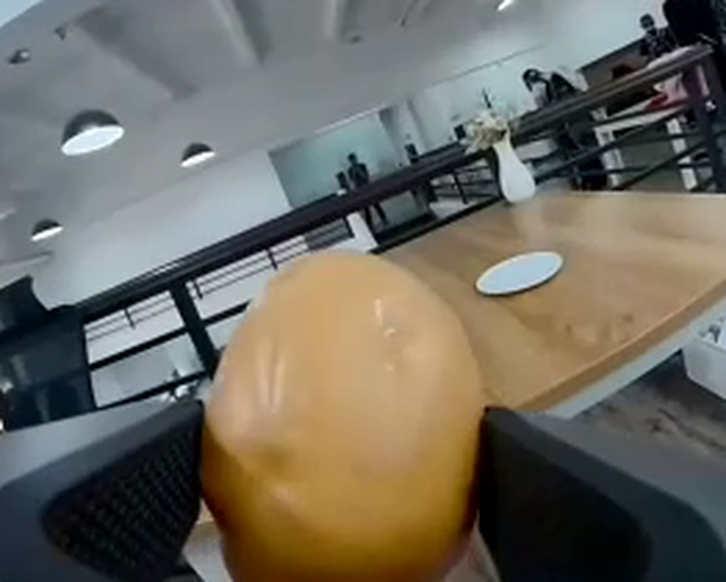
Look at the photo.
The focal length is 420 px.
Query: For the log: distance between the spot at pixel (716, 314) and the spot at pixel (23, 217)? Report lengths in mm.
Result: ~8277 millimeters.
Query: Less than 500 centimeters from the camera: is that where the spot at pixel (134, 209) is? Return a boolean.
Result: False
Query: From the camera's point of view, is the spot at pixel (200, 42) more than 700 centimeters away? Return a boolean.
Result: False
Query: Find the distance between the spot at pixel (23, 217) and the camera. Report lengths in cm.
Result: ~579.1 centimeters.
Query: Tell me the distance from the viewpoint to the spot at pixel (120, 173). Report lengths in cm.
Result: ~626.9 centimeters.
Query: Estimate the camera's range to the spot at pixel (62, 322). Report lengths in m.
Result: ~1.252 meters.
